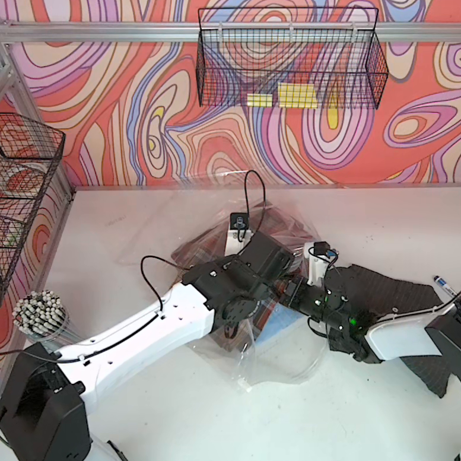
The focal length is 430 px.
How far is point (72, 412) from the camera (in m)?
0.41
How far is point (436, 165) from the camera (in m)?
1.23
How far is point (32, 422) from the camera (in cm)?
45.2
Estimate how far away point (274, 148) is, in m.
1.18
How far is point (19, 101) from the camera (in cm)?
102.4
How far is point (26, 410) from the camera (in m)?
0.46
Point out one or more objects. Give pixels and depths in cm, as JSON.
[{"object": "bundle of white sticks", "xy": [37, 312], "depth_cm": 77.3}]
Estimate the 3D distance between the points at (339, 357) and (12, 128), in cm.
86.4
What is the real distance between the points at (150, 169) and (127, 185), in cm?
9.8
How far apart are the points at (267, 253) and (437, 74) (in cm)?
71.0
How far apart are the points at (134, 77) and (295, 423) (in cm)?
83.2
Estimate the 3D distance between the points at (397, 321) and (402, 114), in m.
0.64
